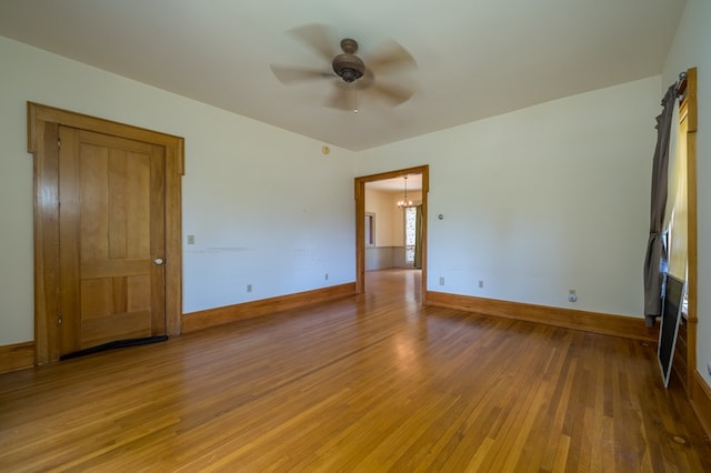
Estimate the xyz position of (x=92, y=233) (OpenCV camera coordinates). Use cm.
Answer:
(-280, -3, 303)

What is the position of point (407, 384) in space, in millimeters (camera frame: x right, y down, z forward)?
(412, 1183, 2264)

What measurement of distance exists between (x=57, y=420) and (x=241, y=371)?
1.15 m

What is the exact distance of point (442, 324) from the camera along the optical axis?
3779mm

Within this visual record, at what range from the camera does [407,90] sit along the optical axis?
335 centimetres

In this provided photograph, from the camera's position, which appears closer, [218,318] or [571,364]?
[571,364]

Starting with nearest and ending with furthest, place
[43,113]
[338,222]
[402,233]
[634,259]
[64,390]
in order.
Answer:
1. [64,390]
2. [43,113]
3. [634,259]
4. [338,222]
5. [402,233]

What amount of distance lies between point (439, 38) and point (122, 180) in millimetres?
3607

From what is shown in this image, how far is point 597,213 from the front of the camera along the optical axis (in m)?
3.44

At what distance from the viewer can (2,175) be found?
2539 millimetres

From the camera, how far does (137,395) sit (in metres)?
2.14

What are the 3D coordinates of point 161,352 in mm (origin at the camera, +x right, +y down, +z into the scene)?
(-2024, 1212, 2963)

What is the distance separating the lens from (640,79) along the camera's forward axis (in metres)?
3.16

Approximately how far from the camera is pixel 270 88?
3326 mm

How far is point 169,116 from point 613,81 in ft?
17.1

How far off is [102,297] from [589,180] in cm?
580

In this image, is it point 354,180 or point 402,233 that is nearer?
point 354,180

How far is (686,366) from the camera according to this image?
2160 millimetres

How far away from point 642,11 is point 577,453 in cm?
315

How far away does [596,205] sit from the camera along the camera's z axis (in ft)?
11.3

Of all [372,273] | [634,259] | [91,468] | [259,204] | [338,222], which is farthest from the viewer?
[372,273]

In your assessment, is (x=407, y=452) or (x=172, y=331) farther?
(x=172, y=331)

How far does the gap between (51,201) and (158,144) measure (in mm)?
1162
